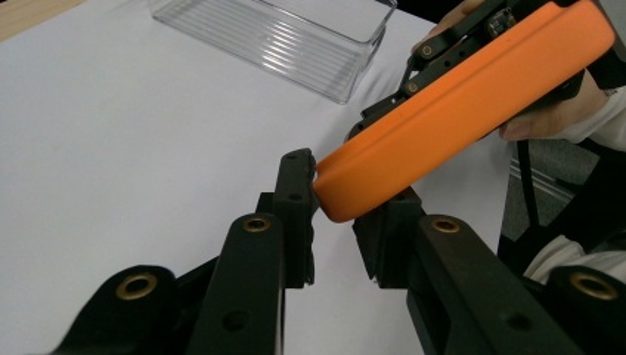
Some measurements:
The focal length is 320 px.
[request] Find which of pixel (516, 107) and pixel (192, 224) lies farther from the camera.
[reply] Pixel (192, 224).
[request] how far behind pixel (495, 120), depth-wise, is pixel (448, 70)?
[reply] Pixel (448, 70) sits 9.5 centimeters further back.
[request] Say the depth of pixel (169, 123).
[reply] 28.9 centimeters, roughly.
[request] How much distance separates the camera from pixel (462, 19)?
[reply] About 17.5 centimeters.
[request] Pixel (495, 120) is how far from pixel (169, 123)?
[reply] Estimated: 27.5 centimeters.
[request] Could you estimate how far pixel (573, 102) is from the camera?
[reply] Around 18.1 centimeters.
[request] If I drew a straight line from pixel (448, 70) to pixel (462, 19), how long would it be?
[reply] I get 2.8 centimeters.
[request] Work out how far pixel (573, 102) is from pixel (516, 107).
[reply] It's about 14.1 centimeters.
